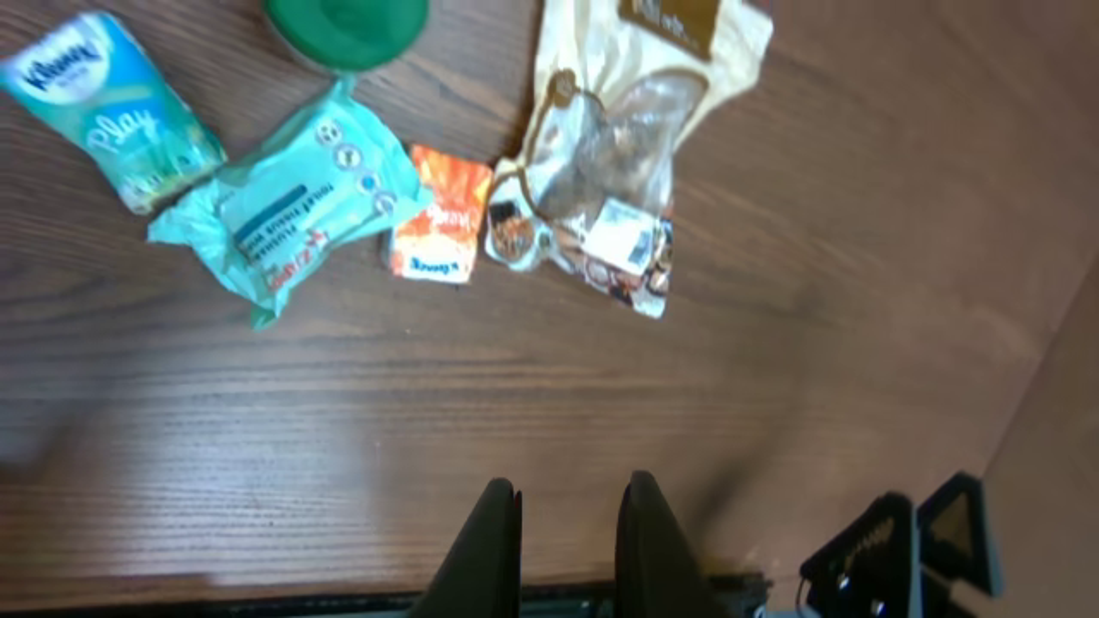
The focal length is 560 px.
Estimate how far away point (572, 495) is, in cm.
47.2
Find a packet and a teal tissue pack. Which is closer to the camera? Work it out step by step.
Packet: pixel (81, 78), depth ≈ 23.4 cm
Teal tissue pack: pixel (327, 187), depth ≈ 28.9 cm
Depths: 23.4 < 28.9
Closer to the camera: packet
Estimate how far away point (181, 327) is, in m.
0.31
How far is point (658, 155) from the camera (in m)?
0.36
